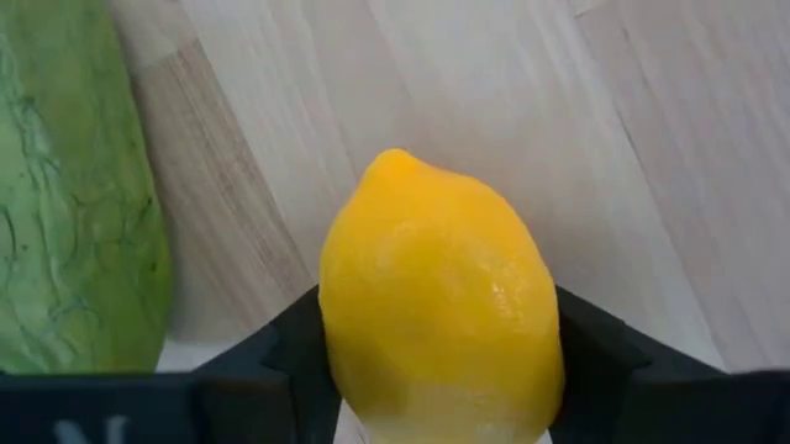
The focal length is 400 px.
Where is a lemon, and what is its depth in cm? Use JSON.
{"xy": [440, 307], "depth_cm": 6.9}
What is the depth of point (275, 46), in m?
0.11
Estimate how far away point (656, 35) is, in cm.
10.0
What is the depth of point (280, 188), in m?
0.11
